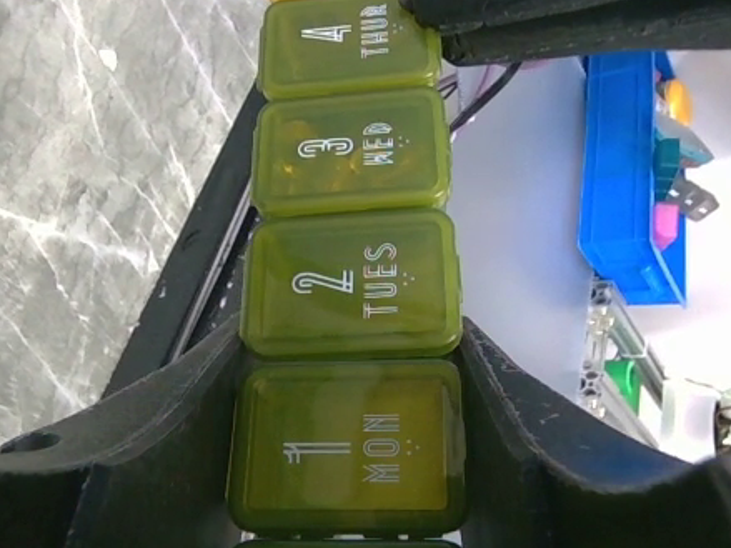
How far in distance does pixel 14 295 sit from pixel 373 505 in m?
0.21

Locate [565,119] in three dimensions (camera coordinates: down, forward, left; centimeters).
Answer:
(-18.4, 75.9, -23.7)

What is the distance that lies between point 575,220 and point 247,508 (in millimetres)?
710

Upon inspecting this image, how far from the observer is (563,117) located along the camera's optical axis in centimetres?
75.9

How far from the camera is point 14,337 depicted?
0.857 ft

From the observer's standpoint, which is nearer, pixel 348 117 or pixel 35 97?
pixel 348 117

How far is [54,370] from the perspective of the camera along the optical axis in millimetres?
273

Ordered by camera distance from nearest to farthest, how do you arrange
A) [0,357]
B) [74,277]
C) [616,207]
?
[0,357], [74,277], [616,207]

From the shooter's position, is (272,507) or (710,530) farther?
(272,507)

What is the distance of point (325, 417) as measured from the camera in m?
0.11

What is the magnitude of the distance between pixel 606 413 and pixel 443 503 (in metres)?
0.73

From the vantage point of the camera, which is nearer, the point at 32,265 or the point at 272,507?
the point at 272,507

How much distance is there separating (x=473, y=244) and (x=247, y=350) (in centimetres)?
45.3

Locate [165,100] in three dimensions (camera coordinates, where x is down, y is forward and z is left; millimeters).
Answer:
(-86, 323, 99)

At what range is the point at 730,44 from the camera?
133 millimetres

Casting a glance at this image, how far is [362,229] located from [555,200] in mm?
632

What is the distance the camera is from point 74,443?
0.08 metres

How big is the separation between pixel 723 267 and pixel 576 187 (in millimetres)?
421

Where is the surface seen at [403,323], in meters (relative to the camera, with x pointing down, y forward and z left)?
(0.009, 0.116, -0.007)

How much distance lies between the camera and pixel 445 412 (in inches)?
4.35

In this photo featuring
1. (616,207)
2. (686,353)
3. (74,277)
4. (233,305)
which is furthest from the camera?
(686,353)

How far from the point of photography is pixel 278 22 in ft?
0.47

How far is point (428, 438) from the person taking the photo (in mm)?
109
